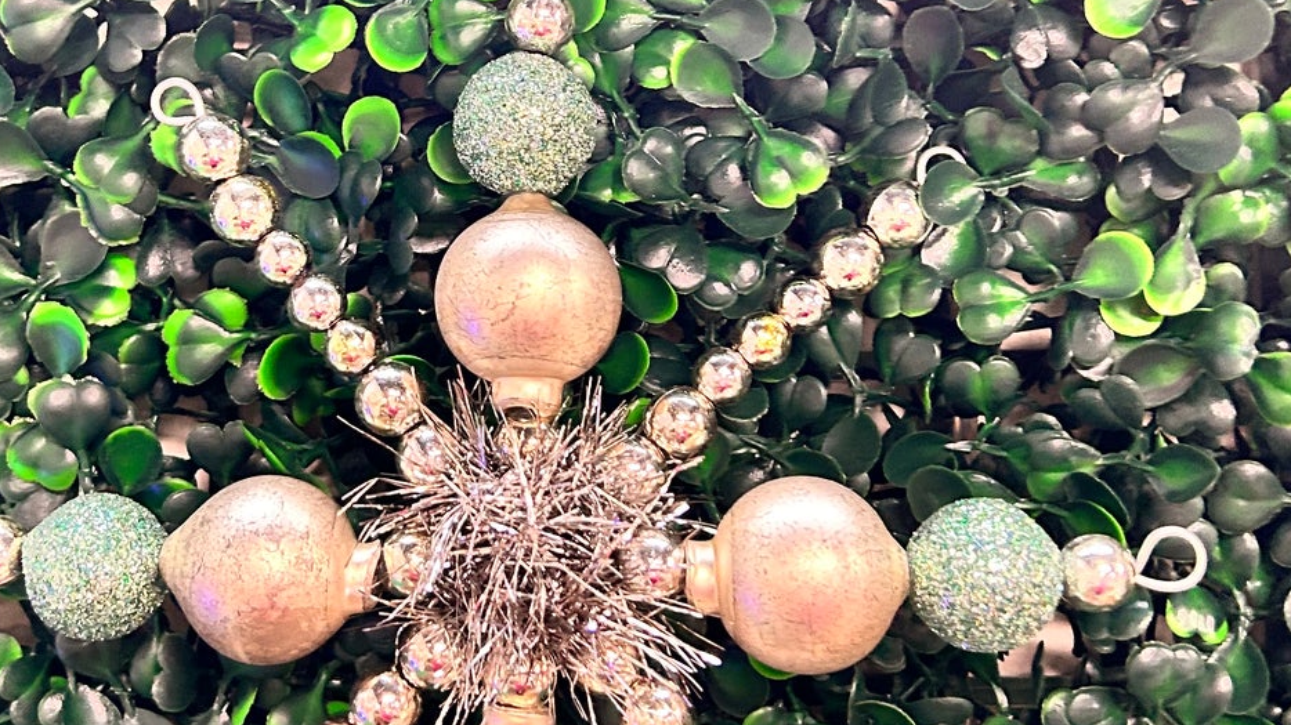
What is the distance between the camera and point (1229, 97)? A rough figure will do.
Somewhere near 25 cm.

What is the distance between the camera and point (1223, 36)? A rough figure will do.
Somewhere near 25 cm.

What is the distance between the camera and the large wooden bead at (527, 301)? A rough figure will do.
Somewhere near 23 cm.

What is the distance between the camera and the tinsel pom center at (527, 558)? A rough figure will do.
Somewhere near 23 cm.

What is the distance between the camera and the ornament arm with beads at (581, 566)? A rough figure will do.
Somewhere near 24 cm.

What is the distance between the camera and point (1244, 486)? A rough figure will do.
Somewhere near 25 cm.

